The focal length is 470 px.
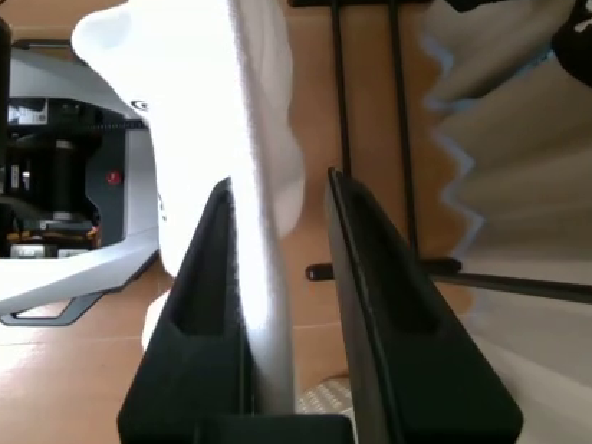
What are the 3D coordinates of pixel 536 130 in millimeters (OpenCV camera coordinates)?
(529, -203, 1076)

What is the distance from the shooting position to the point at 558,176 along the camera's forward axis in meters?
0.97

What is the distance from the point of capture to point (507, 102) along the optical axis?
3.553 ft

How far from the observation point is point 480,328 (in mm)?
1302

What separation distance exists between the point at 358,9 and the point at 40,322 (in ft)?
3.75

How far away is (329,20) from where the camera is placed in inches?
51.00

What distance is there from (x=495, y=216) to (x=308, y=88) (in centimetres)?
60.8

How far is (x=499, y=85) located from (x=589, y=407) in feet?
2.35

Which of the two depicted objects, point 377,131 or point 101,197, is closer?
point 101,197

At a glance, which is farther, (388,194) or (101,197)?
(388,194)

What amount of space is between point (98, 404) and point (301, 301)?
0.59 meters

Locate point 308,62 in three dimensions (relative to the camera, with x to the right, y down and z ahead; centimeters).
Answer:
(3.3, -43.5, 128.2)

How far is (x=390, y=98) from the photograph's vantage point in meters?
1.30

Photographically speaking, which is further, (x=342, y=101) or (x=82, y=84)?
(x=342, y=101)

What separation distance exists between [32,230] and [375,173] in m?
0.85

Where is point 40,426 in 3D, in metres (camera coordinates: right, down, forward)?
(-0.655, 0.526, 1.161)

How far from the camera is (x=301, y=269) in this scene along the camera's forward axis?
4.074 feet

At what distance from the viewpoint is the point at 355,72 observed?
1294 mm

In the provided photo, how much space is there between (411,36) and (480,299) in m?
0.74

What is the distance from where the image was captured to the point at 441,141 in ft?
4.31

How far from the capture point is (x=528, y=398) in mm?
1116
